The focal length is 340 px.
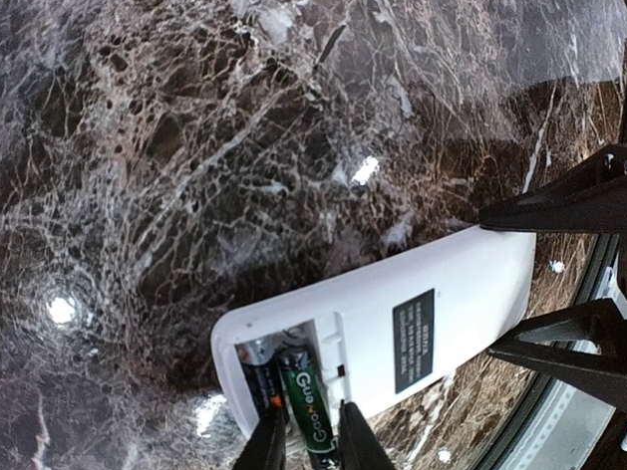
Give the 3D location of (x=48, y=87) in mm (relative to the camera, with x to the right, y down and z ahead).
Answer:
(-71, -40, 66)

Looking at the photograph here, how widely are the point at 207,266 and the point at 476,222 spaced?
0.109 meters

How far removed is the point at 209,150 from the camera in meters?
0.088

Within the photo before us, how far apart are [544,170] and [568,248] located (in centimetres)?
6.5

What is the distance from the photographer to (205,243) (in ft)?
0.301

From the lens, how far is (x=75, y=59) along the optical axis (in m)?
0.068

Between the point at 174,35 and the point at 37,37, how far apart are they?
0.041 m

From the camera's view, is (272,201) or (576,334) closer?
(272,201)

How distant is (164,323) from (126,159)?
0.047 m

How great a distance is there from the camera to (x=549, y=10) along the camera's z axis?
0.486 feet

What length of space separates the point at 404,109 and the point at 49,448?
174 mm

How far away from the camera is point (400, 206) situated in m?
0.117

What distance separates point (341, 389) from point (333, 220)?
0.174 feet

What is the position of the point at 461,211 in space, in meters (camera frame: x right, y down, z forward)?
(0.060, -0.009, 0.130)

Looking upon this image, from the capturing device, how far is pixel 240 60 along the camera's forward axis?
0.286ft

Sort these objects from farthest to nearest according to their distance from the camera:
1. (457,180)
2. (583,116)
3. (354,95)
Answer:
1. (583,116)
2. (457,180)
3. (354,95)

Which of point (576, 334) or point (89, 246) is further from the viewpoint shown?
point (576, 334)

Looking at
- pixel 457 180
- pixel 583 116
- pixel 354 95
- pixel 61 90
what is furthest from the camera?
pixel 583 116

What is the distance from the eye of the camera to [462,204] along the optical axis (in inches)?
5.10

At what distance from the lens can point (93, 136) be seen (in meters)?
0.074

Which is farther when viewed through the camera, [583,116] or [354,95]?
[583,116]

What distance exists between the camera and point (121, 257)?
0.082m

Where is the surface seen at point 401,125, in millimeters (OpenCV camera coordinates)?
(30, -38, 112)
